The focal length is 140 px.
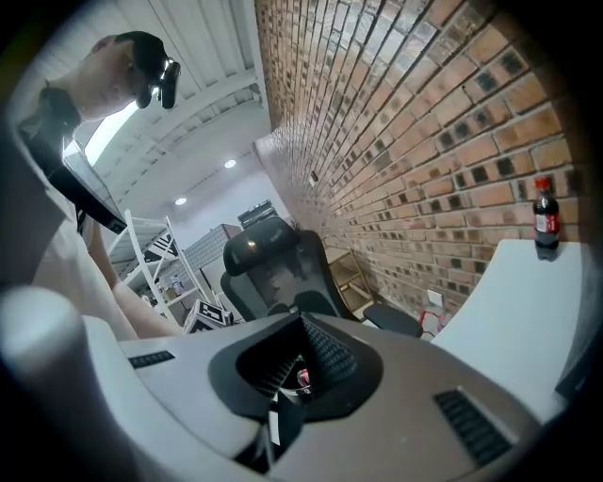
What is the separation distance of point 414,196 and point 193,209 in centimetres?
499.6

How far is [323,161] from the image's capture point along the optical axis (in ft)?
3.183

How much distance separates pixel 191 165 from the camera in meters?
1.781

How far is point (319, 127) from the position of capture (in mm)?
745

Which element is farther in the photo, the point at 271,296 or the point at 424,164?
the point at 271,296

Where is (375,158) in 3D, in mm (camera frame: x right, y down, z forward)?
(329, -353, 528)

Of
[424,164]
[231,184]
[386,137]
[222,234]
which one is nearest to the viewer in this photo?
[424,164]

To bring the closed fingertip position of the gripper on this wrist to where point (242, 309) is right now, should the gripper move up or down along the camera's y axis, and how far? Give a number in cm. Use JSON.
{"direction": "down", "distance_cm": 27.3}

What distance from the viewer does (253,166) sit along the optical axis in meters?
4.365

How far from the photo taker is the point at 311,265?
2.052 feet

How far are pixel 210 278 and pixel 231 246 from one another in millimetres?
2642

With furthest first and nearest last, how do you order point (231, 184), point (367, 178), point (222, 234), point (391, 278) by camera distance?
1. point (231, 184)
2. point (222, 234)
3. point (391, 278)
4. point (367, 178)

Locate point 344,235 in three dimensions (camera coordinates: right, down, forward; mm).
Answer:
(445, -39, 1386)

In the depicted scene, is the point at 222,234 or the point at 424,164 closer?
the point at 424,164

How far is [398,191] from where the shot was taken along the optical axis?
0.514 meters

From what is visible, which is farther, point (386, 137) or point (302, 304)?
point (302, 304)

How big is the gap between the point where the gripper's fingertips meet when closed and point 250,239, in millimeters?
543

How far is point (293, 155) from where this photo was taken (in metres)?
1.499

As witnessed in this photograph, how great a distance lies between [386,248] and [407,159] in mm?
549

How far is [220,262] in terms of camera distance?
261.6cm

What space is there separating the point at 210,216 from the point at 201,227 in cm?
44.9

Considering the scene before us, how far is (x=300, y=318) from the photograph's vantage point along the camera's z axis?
0.326 feet

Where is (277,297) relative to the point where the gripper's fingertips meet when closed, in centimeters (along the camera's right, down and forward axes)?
(-9.3, 20.9, 50.3)

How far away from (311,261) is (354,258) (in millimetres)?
620

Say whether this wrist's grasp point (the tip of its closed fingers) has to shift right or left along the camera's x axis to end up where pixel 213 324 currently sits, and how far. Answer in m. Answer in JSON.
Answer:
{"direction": "left", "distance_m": 0.145}

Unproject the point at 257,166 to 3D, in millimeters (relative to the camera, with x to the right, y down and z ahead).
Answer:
(-1411, -2469, 4368)

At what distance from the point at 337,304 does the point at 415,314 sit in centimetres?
66.8
